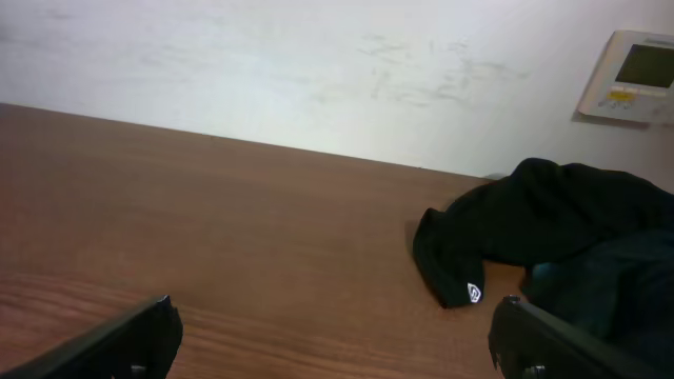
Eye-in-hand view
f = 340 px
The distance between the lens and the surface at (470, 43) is 51.9 centimetres.
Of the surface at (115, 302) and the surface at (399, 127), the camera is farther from the surface at (399, 127).
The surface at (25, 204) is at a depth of 39.2 centimetres.
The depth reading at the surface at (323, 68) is 56.1 centimetres.
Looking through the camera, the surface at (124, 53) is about 58.2 centimetres away.
